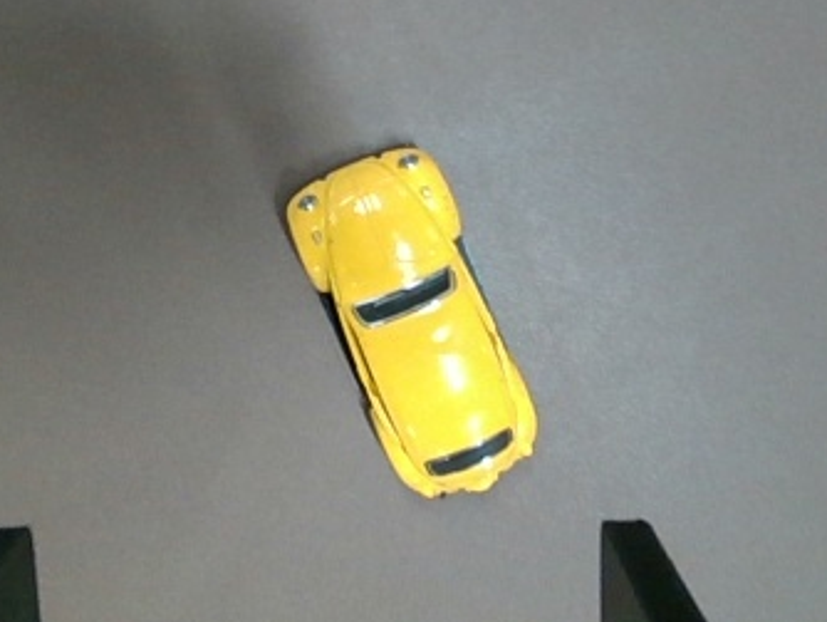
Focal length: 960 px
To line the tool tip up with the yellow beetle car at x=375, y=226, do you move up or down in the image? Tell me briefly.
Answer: Up, in its own frame.
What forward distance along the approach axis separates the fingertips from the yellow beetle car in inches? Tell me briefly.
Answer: Around 4.2in to go.
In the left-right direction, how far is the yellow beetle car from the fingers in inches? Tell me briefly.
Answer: 0.4in right or so.
